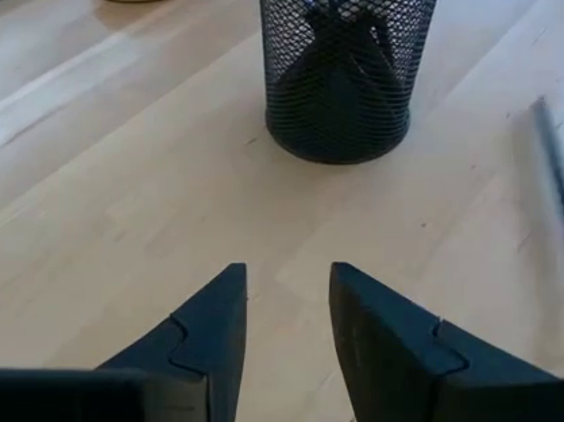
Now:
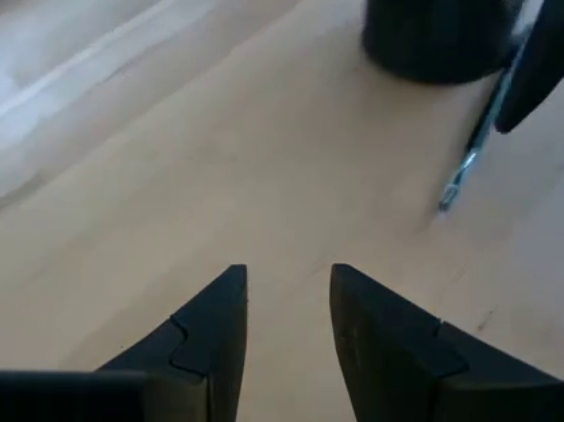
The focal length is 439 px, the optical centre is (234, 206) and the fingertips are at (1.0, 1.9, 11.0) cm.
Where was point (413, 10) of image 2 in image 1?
[310, 95]
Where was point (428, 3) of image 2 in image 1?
[323, 90]
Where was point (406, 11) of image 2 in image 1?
[303, 96]
